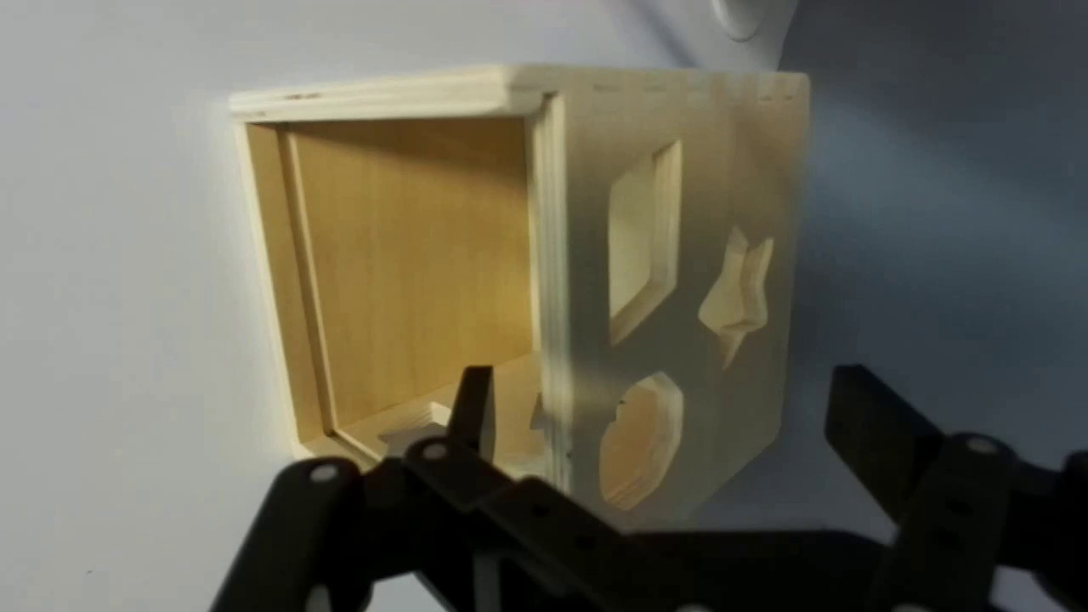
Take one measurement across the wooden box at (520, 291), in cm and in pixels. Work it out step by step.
Real size ≈ 18.9 cm
Edge pixels: (264, 283), (790, 301)
Apparent size = √((790 − 264)² + (301 − 283)²) = 526 px
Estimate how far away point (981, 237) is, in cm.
39.8
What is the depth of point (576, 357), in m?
0.144
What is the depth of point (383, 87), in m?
0.135
